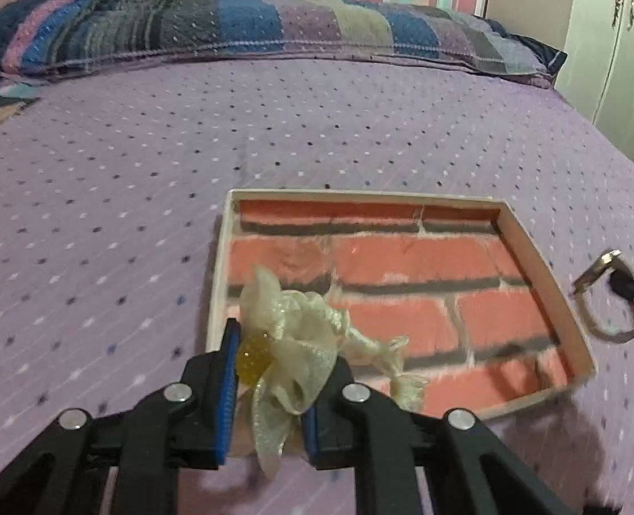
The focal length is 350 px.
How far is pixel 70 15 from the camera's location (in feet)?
2.331

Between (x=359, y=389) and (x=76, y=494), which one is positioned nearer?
(x=76, y=494)

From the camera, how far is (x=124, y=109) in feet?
1.757

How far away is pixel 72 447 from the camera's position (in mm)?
49

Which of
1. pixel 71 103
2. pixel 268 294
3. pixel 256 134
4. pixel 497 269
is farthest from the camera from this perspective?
pixel 71 103

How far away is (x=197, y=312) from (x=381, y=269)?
17.5 centimetres

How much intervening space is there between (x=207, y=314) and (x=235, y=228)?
0.107 m

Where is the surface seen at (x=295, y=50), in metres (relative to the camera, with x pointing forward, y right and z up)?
(0.806, -0.040, 0.545)

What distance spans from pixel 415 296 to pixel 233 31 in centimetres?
82.0

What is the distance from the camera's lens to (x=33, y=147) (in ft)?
1.394

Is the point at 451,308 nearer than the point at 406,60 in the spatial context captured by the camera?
Yes

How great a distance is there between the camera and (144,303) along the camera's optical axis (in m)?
0.273

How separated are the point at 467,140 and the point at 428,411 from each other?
1.643 ft

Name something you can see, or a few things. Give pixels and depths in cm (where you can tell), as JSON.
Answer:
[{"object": "cream ribbon bow", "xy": [303, 334], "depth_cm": 10.5}, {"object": "purple dotted bedspread", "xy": [94, 203], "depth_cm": 35.3}, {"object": "shallow white box", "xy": [541, 254], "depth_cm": 33.0}, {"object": "striped pillow", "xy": [240, 29], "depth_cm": 75.8}, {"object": "watch", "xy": [597, 294]}]

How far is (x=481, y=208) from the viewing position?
39.5cm

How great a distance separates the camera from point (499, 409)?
0.209 meters

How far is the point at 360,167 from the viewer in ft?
1.480

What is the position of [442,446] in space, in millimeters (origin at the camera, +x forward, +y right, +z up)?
(66, 29, -42)
